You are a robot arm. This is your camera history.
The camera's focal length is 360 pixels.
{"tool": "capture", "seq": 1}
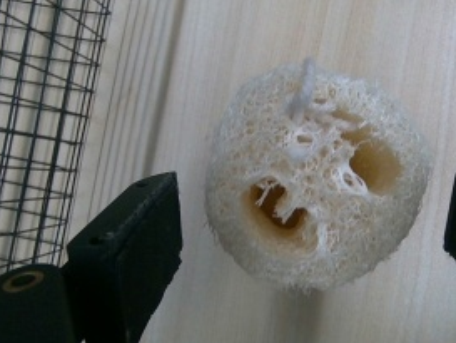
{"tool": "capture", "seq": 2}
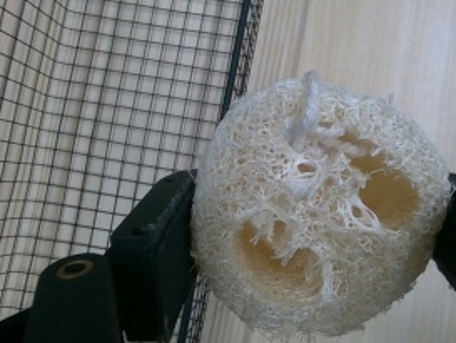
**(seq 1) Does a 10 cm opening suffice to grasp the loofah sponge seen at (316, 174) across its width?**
Yep

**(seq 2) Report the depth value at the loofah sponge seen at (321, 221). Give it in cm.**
7.8 cm

